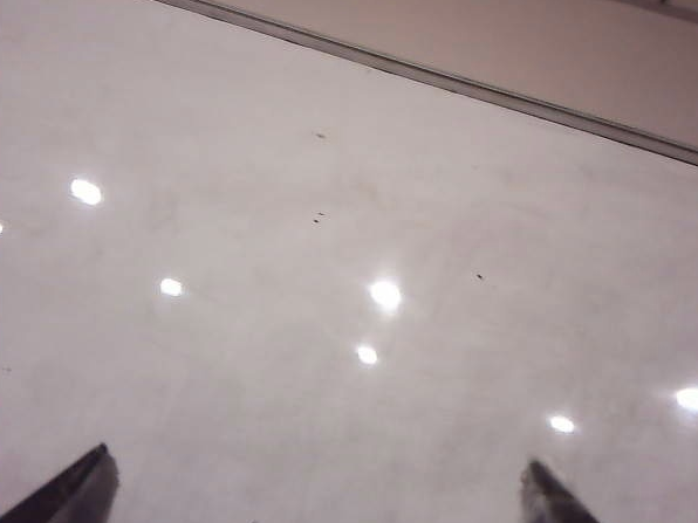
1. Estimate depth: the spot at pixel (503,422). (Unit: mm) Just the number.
343
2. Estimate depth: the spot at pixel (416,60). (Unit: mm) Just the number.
435
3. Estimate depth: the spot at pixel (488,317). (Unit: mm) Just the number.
365
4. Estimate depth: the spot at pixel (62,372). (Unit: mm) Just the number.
345
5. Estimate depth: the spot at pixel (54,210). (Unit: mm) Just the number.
381
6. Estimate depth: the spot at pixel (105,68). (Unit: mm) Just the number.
424
